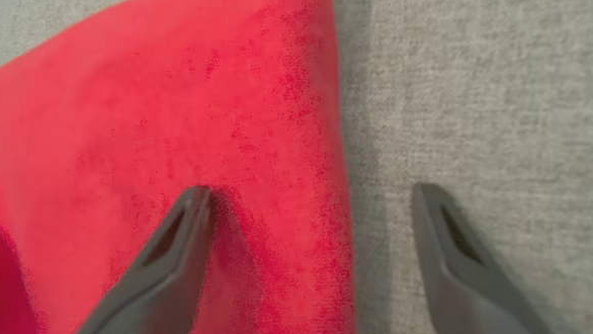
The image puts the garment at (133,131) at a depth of 122 mm.
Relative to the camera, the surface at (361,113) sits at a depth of 107 mm.
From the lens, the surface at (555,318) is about 80 mm away.
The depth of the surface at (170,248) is 91 mm.
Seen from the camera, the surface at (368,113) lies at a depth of 106 mm.
